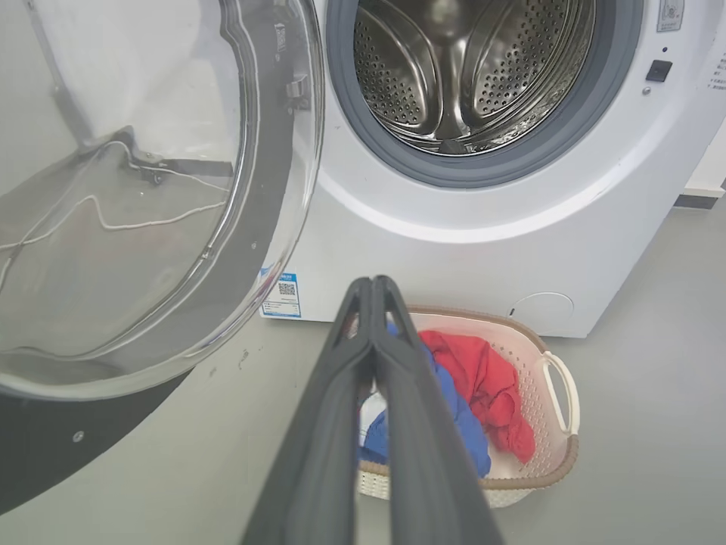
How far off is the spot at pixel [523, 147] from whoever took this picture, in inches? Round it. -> 18
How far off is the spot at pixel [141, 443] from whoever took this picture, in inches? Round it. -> 22
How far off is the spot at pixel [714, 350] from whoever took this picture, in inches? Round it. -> 27
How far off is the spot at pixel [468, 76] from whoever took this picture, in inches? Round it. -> 29
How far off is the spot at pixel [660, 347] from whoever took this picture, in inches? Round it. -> 27
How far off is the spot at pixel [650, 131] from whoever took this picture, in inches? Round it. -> 17
